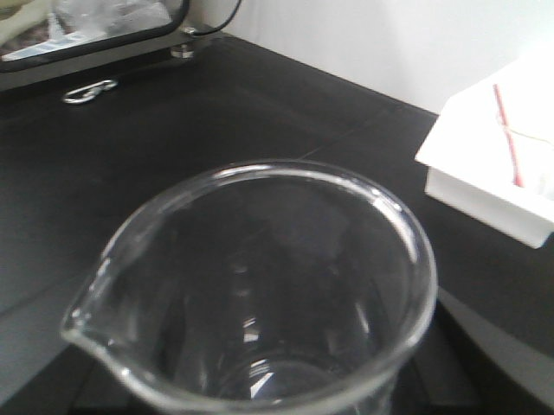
The spot at (32, 397) vs the spot at (152, 271), which is nearer the lens? the spot at (32, 397)
Could you estimate how far the spot at (448, 284) is from the camera? Roughly is fine. 16 in
Farther one, the spot at (486, 124) or the spot at (199, 123)? the spot at (199, 123)
Is the spot at (315, 319) less than 11 in from the camera? yes
i need the depth for the spot at (383, 302)
Roughly is fine. 4 in
what's the real distance the spot at (152, 271) to the spot at (315, 319)
Roughly is fine. 2 in
Determine the distance from the spot at (32, 397) to the spot at (199, 123). Roughly is fine. 24 in
